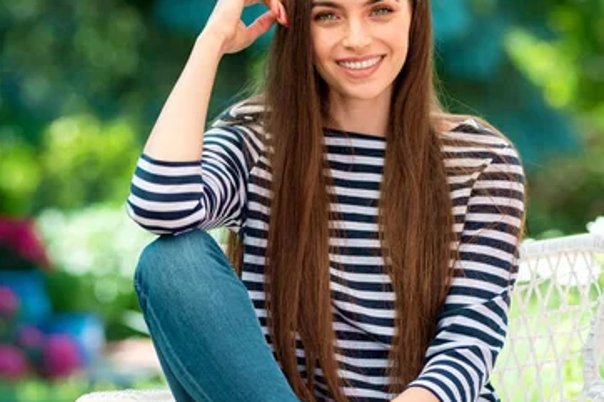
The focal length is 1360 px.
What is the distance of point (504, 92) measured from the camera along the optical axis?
11832 mm

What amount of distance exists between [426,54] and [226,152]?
1.35ft

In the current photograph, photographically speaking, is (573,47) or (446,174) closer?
(446,174)

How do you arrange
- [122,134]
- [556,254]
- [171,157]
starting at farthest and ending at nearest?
[122,134] > [556,254] > [171,157]

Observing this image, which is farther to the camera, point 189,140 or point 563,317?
point 563,317

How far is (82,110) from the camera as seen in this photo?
42.0 ft

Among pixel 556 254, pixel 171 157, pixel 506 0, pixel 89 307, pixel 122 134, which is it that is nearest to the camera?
pixel 171 157

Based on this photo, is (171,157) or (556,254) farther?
(556,254)

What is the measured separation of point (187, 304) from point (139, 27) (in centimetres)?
1023

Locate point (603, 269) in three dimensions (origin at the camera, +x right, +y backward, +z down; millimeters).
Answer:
(641, -2917, 146)

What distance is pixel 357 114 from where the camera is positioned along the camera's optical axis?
8.21ft

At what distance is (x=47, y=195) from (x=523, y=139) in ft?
15.6

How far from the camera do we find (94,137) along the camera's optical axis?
15583 mm

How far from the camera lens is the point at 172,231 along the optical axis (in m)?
2.21

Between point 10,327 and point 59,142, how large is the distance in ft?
26.4

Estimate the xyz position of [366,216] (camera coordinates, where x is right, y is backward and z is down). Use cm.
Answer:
(11, -243, 3)

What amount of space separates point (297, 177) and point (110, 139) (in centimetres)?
1319

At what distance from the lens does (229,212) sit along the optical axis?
239 centimetres

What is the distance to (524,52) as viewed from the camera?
658 inches

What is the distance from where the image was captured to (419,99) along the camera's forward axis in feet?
8.14

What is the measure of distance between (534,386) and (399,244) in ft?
2.31

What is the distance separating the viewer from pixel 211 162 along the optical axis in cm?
234

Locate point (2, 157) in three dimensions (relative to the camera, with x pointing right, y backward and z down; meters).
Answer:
(-2.99, -13.45, -0.43)
